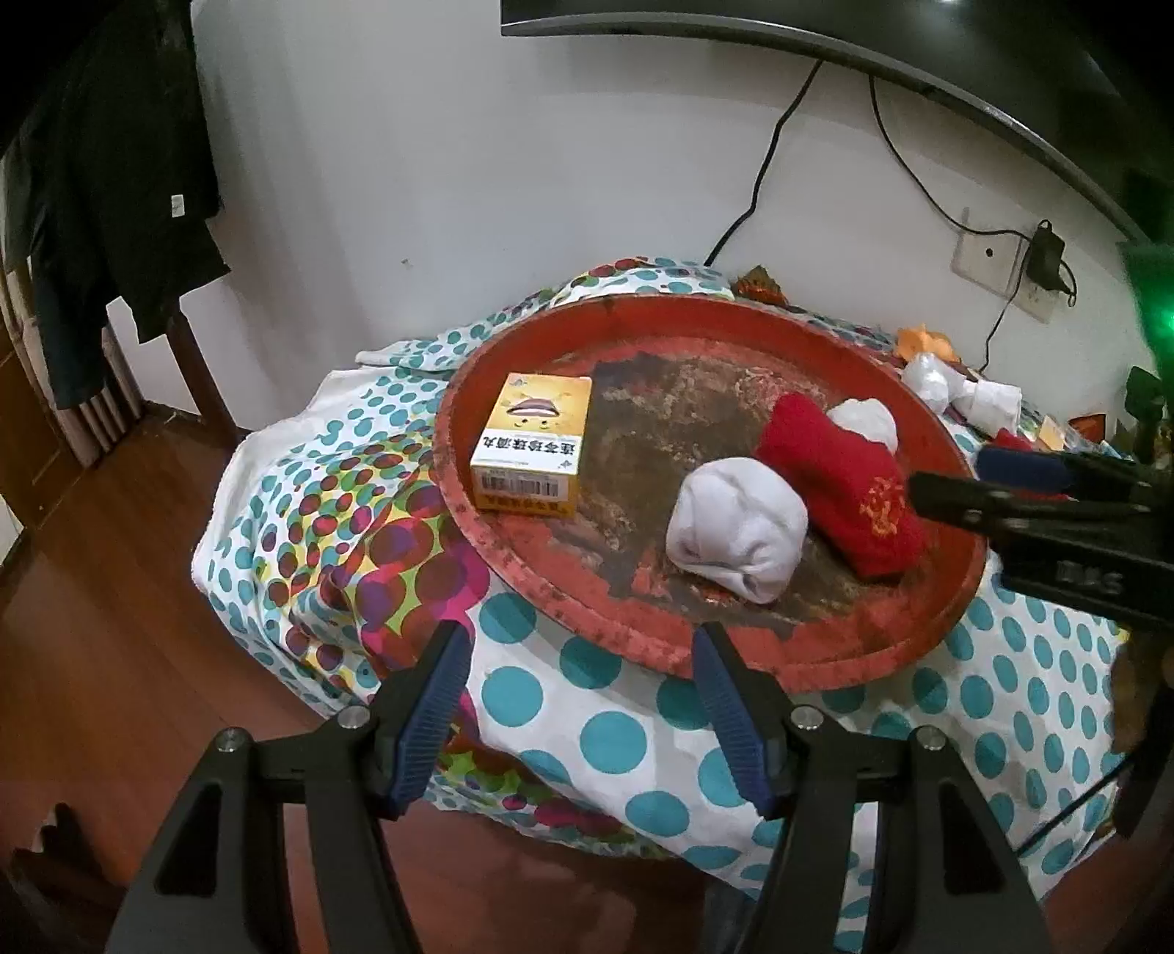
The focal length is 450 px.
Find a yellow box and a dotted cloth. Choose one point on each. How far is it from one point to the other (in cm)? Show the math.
Yellow box: pixel (533, 445), depth ~ 21.4 cm
Dotted cloth: pixel (610, 734), depth ~ 15.1 cm
Offset in the image plane ~ 11.9 cm
Depth offset = 21.4 - 15.1 = 6.3 cm
Total distance = sqrt(offset in the image plane**2 + depth offset**2) = sqrt(11.9**2 + 6.3**2) = 13.5 cm
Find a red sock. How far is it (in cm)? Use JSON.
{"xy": [844, 485], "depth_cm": 19.1}
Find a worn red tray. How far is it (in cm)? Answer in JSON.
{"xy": [514, 558], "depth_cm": 15.9}
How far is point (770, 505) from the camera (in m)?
0.172
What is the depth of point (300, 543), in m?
0.347
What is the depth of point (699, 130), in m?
0.347
